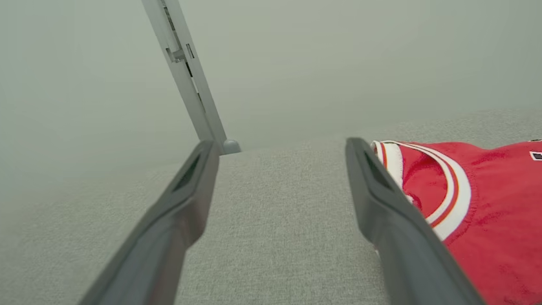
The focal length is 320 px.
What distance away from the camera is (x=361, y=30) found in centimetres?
68.3

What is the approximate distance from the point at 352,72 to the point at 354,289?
1.909 ft

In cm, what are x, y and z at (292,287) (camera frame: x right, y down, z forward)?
(1.7, 10.6, 26.3)

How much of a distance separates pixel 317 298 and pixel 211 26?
624 millimetres

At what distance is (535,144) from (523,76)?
22.44 inches

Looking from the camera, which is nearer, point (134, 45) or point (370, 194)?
point (370, 194)

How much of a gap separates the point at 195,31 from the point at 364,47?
0.39 metres

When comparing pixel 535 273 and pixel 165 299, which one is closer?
pixel 165 299

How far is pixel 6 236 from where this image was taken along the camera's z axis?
44.3 cm

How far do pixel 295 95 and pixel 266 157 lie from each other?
0.35m

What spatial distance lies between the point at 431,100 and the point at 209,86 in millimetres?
544

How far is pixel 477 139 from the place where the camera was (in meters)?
0.38

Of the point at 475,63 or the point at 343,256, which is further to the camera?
the point at 475,63

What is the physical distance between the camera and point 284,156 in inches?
17.81

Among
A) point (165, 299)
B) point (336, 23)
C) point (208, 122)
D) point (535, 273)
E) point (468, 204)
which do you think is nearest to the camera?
point (165, 299)

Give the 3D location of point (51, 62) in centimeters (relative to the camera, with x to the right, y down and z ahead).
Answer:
(-55.1, -22.5, 76.7)

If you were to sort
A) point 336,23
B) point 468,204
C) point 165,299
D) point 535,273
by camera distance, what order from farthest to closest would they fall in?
point 336,23 > point 468,204 > point 535,273 > point 165,299

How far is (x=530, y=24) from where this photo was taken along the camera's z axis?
25.76 inches

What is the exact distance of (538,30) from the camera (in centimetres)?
66.0

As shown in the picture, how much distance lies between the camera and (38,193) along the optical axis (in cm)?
55.7

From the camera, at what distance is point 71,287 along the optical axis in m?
0.32

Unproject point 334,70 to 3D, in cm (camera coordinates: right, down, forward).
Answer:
(14.9, -19.4, 73.5)

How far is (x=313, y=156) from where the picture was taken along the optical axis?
430mm
